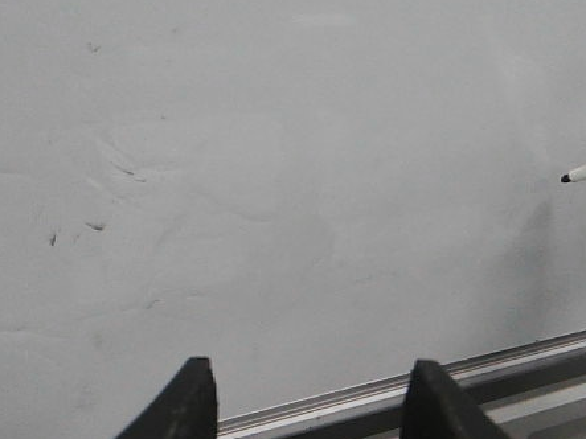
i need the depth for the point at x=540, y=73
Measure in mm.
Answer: It's 332 millimetres away.
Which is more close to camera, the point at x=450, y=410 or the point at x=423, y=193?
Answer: I'd say the point at x=450, y=410.
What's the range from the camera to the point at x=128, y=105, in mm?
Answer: Approximately 265 millimetres.
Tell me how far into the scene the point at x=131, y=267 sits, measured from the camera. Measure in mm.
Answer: Approximately 292 millimetres.
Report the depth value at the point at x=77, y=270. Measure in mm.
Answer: Depth: 283 millimetres.
